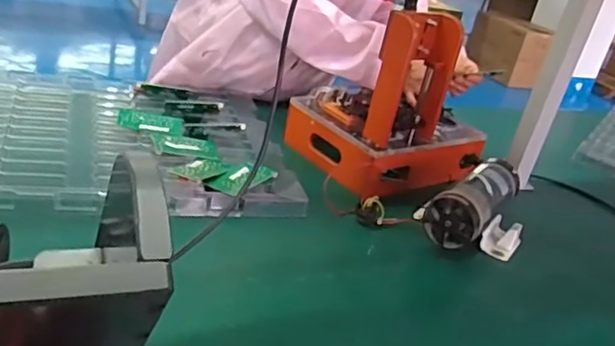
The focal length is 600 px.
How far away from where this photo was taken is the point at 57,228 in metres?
0.75

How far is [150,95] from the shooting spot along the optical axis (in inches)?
45.88

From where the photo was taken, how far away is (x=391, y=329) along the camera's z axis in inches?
28.24

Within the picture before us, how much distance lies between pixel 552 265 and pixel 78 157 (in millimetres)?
736

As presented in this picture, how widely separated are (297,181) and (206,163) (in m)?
0.14

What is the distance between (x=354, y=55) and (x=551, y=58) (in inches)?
13.75

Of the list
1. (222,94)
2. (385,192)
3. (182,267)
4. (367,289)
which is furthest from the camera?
(222,94)

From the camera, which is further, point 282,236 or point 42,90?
point 42,90

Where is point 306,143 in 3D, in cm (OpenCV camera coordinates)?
(-0.1, -5.2, 107.7)

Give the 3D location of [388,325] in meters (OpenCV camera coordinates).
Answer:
(0.099, 0.186, 0.724)

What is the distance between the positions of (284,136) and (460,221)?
39.6 centimetres

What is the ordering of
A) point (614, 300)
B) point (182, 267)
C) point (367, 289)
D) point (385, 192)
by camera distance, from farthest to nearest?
point (385, 192)
point (614, 300)
point (367, 289)
point (182, 267)

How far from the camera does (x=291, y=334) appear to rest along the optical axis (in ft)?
2.20

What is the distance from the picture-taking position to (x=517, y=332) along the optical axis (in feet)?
2.49

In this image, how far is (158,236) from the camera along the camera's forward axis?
0.578ft

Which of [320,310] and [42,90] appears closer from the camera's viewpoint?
[320,310]

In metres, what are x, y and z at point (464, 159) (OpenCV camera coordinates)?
(0.296, -0.025, 1.127)

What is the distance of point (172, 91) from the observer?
3.838ft

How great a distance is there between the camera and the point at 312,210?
93.5 centimetres

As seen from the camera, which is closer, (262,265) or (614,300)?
(262,265)

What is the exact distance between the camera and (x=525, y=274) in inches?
34.88

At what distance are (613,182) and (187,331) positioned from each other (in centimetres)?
104.6

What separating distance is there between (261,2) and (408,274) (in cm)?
56.4
